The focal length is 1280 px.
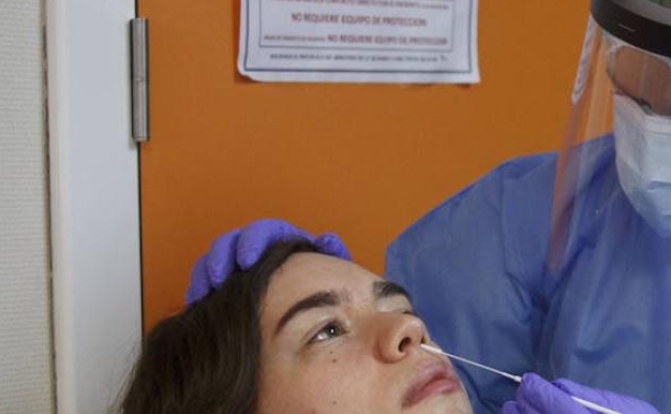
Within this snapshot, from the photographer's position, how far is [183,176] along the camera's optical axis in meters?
1.73

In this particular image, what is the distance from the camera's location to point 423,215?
1.88m

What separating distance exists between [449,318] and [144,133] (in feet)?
1.51

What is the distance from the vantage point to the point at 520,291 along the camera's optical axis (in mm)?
1646

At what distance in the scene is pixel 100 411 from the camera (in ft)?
5.57

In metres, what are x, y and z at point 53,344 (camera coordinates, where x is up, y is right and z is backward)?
(-0.18, -0.36, -1.68)

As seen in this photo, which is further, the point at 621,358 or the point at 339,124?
the point at 339,124

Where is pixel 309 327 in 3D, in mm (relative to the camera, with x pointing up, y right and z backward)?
(-136, -29, -1449)

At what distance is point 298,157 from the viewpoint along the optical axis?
5.96 ft

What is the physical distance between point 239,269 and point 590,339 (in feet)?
1.41

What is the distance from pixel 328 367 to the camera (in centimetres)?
140

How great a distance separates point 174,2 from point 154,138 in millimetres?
179

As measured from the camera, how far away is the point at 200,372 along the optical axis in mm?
1465

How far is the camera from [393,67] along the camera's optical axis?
1870mm

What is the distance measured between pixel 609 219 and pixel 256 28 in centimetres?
55

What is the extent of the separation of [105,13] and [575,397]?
80 cm

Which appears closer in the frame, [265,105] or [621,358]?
[621,358]

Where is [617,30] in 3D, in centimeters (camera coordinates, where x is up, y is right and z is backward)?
(18, 29, -130)

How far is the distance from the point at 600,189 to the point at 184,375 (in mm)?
548

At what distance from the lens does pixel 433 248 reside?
1706mm
